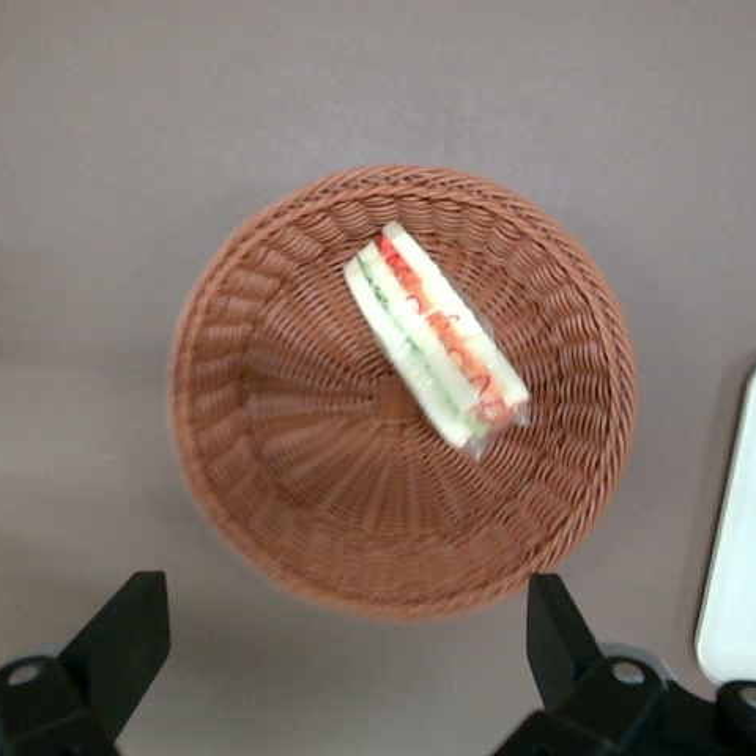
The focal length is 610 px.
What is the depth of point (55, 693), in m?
0.100
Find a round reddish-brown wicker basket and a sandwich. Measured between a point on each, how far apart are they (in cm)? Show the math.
Round reddish-brown wicker basket: pixel (252, 457), depth ≈ 43.2 cm
Sandwich: pixel (433, 339), depth ≈ 33.5 cm
Gap in the image plane ≈ 14.4 cm
Depth gap = 43.2 − 33.5 = 9.7 cm
Distance = √(gap in the image plane² + depth gap²) = √(14.4² + 9.7²) = 17.4 cm
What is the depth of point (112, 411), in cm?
44.3
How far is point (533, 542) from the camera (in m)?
0.415
